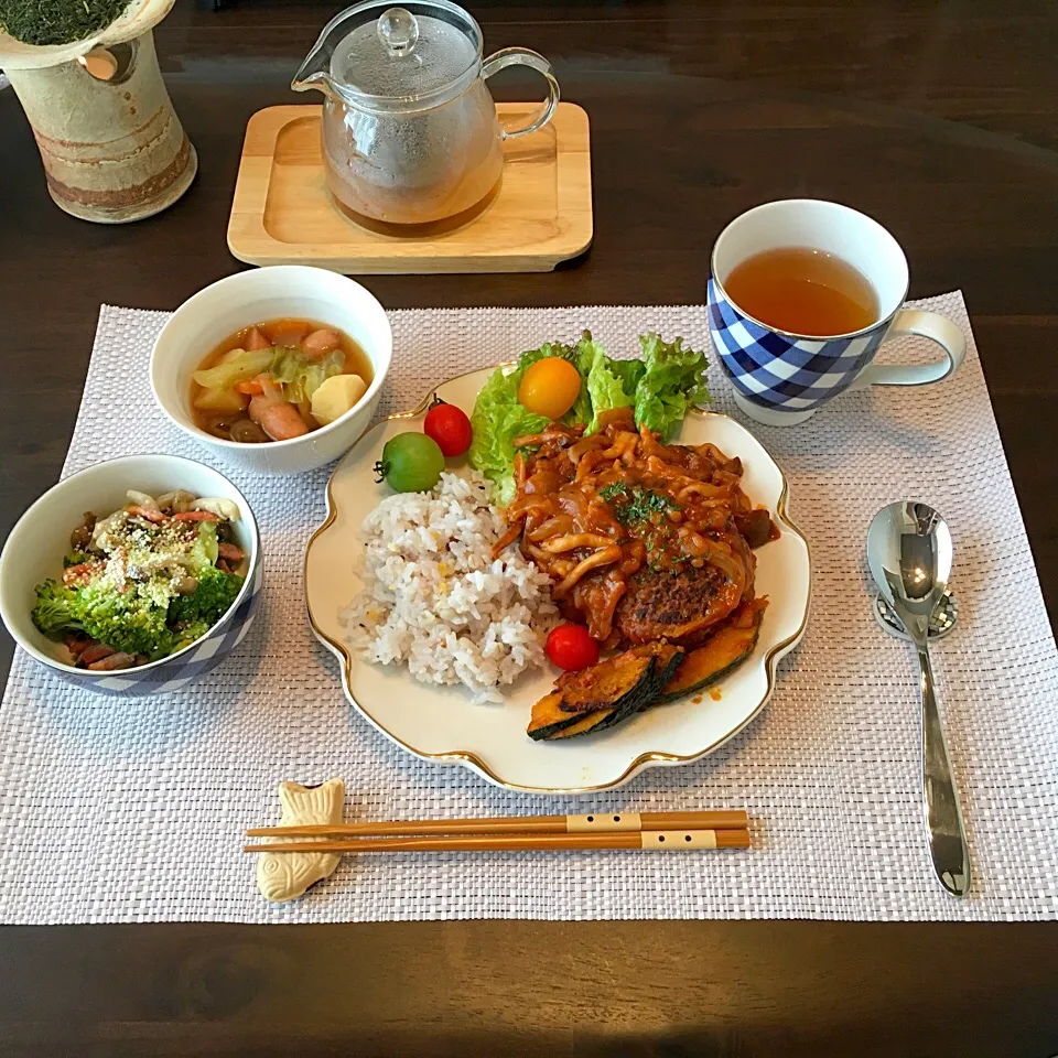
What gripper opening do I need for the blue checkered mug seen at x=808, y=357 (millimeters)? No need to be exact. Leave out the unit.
111

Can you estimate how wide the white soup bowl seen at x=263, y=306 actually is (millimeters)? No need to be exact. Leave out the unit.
121

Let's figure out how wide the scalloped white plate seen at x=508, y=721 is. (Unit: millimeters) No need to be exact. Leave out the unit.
212

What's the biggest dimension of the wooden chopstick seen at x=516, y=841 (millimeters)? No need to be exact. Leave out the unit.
216

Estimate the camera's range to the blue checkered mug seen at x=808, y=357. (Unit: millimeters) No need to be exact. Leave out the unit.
653

